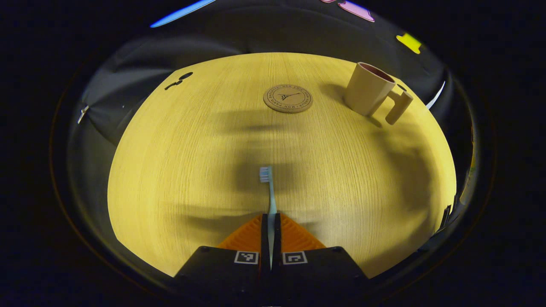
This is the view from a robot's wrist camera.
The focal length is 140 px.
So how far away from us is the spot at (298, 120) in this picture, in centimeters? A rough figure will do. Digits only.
21

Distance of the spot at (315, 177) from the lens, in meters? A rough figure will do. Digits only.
0.17

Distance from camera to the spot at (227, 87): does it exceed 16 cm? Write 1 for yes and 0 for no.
1

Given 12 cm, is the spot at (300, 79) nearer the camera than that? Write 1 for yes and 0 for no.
0

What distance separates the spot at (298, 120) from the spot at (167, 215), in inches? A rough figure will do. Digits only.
11

